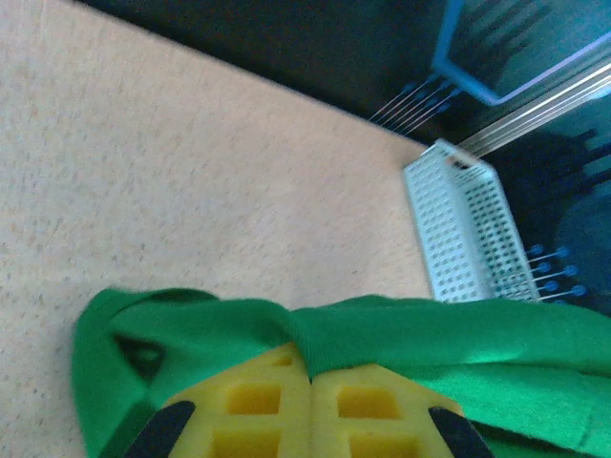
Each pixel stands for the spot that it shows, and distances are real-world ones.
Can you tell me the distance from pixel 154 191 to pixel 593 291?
72.1 centimetres

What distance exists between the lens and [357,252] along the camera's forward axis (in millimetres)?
521

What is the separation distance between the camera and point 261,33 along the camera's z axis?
482mm

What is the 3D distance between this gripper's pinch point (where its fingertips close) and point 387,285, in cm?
45.9

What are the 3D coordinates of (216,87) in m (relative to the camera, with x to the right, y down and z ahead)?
(-0.113, -0.179, 0.468)

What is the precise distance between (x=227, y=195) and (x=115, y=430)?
0.25 meters

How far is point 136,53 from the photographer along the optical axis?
411 millimetres

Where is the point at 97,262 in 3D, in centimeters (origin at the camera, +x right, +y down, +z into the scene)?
(-17.4, 2.9, 30.9)

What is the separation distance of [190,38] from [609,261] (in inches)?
29.36

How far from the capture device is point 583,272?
65.3 cm

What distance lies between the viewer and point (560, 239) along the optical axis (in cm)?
68.6

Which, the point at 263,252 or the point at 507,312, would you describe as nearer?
the point at 507,312

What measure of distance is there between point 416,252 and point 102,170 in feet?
1.54

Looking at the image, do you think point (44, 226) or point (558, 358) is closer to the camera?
point (558, 358)

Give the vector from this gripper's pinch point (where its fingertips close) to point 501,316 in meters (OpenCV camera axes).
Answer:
(0.050, -0.011, 0.003)

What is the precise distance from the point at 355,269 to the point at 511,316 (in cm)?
40.9

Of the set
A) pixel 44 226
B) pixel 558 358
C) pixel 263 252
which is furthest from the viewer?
pixel 263 252

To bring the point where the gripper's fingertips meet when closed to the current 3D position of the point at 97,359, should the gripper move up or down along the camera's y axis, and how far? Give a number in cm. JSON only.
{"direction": "down", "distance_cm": 5.6}

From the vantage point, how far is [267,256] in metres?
0.42

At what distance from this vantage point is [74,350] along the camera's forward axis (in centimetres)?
27.0

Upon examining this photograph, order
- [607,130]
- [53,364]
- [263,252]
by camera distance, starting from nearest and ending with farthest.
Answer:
1. [53,364]
2. [263,252]
3. [607,130]

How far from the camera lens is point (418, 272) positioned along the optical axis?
1.950 ft

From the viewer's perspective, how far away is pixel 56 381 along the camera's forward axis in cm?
26.3

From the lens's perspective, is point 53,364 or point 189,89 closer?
point 53,364

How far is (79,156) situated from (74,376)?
0.614 ft

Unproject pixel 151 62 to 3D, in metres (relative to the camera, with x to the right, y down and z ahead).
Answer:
(-0.175, -0.189, 0.419)

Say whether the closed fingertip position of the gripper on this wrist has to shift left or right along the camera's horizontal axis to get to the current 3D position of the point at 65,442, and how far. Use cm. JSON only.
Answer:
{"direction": "left", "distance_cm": 16.7}
